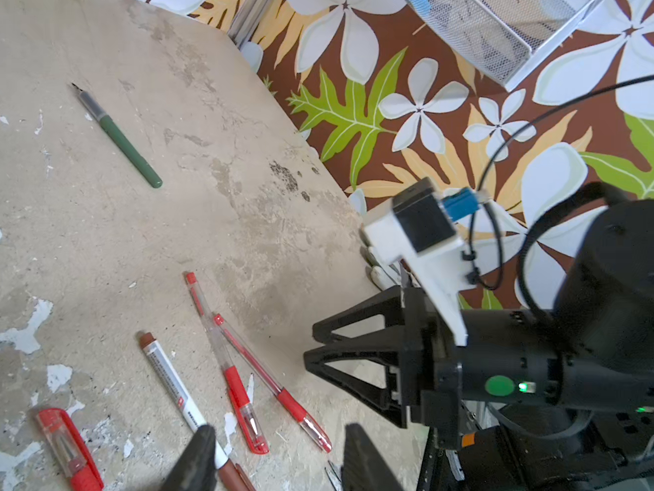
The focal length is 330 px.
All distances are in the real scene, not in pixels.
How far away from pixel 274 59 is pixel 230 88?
236 millimetres

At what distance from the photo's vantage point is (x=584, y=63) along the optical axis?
536 mm

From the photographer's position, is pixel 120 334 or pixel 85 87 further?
pixel 85 87

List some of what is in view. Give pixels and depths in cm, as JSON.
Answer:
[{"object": "white-and-brown pen", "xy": [177, 394], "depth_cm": 21.7}]

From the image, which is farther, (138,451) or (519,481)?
(519,481)

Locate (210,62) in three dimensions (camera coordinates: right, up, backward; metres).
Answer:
(-0.197, 0.285, -0.542)

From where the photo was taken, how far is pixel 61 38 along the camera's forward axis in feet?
1.061

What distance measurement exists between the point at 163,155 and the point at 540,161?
560mm

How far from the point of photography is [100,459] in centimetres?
17.2

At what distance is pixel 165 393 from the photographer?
218mm

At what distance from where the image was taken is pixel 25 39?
287 mm

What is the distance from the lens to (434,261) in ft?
0.700

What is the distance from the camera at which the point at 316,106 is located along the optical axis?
2.353 ft

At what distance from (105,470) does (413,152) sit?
2.058 ft

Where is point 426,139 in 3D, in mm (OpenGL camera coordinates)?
(172, 178, -642)

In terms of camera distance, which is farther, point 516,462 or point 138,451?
point 516,462

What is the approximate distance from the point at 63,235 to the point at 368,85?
58.6 centimetres

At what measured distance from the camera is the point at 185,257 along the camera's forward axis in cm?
29.2
